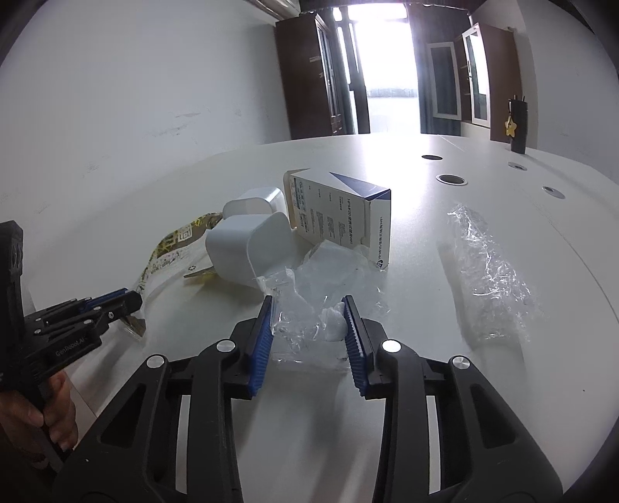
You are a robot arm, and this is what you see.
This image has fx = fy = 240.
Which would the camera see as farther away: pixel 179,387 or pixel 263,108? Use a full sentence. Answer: Between pixel 179,387 and pixel 263,108, the one lying at greater depth is pixel 263,108.
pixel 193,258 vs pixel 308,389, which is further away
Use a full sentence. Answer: Checking pixel 193,258 against pixel 308,389, the farther from the camera turns out to be pixel 193,258.
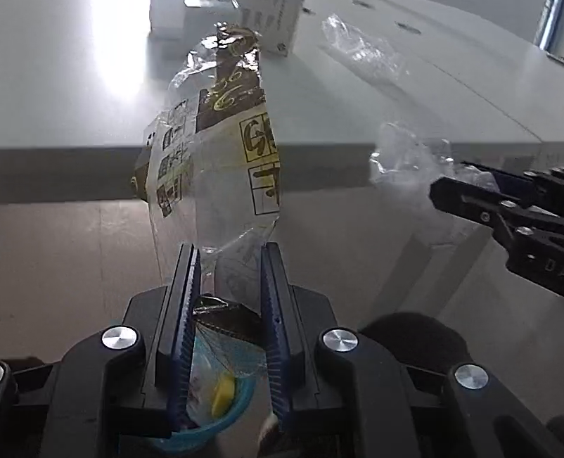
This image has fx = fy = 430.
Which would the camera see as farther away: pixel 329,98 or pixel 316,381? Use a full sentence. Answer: Between pixel 329,98 and pixel 316,381, the one lying at greater depth is pixel 329,98.
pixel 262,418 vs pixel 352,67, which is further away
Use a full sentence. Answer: Checking pixel 262,418 against pixel 352,67, the farther from the camera turns out to be pixel 262,418.
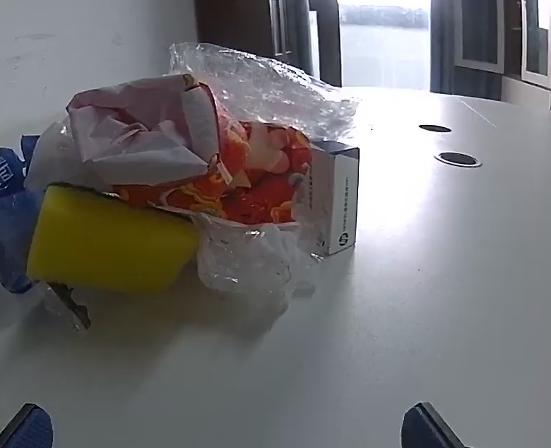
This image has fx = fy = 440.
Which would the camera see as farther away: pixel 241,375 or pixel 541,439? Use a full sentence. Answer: Between pixel 241,375 and pixel 541,439, the one lying at greater depth is pixel 241,375.
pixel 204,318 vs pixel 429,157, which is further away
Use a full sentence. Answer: Checking pixel 204,318 against pixel 429,157, the farther from the camera turns out to be pixel 429,157.
